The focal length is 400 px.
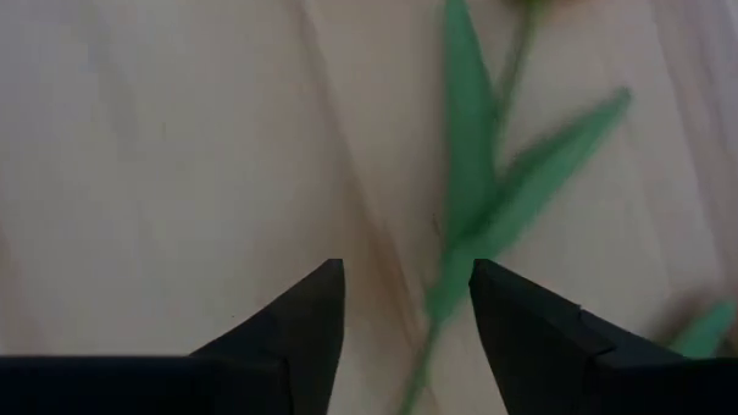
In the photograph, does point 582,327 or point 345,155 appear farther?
point 345,155

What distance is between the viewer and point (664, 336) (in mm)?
139

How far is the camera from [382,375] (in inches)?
5.53

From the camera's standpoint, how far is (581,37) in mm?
135

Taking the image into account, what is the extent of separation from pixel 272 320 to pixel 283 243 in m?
0.072

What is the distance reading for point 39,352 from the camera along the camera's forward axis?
141 millimetres

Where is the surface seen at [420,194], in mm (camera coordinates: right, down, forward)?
(18, -4, 138)

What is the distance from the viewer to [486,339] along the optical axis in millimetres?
95

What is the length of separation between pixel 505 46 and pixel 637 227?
0.079 metres

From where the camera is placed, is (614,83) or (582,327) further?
(614,83)

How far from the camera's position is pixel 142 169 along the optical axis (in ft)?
0.454

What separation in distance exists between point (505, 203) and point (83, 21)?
0.159m

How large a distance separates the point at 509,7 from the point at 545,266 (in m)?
0.091

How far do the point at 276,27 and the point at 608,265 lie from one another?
5.62 inches

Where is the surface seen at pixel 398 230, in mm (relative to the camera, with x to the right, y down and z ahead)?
(10, 8, 138)

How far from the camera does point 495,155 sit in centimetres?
13.7

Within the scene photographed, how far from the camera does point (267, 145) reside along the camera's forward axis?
138 mm

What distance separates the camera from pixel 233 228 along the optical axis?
139 mm

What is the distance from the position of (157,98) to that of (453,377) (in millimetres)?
143

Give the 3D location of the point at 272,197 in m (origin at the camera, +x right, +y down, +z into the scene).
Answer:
(-0.034, -0.004, 0.138)
